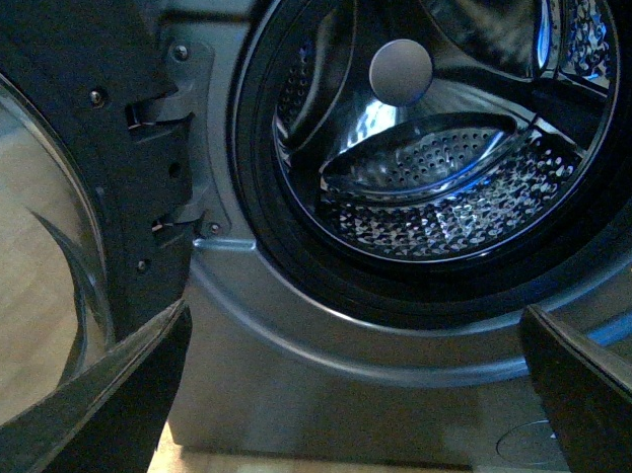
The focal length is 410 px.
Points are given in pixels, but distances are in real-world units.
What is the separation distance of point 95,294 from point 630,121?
44.2cm

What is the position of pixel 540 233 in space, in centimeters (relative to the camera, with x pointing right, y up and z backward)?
(24.3, 0.3, -43.7)

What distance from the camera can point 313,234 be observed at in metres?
0.430

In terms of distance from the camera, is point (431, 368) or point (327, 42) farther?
point (327, 42)

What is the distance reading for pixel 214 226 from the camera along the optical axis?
0.373m

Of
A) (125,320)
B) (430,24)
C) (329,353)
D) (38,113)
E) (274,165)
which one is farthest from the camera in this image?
(430,24)

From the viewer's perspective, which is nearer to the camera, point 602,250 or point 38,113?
point 38,113

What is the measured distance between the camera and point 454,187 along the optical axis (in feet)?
2.378

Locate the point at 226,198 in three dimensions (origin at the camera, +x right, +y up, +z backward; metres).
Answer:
(-0.079, 0.034, -0.357)

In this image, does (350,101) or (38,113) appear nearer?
(38,113)

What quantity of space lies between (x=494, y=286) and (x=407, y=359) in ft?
0.406

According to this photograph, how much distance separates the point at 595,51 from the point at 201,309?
2.156ft

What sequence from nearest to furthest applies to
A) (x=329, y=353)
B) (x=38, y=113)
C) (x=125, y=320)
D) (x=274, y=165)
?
(x=38, y=113) → (x=125, y=320) → (x=274, y=165) → (x=329, y=353)

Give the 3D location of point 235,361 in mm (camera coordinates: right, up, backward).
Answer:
(-91, -142, -460)

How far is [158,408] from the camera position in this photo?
83mm

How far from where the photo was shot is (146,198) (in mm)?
283

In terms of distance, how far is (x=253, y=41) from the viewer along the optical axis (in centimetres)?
28.6

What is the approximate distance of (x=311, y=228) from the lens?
433 millimetres

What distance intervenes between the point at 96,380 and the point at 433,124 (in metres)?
0.776

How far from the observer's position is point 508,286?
414 mm

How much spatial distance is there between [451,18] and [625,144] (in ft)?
1.291

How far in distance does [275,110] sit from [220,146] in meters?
0.053

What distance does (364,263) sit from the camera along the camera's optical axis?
0.455m
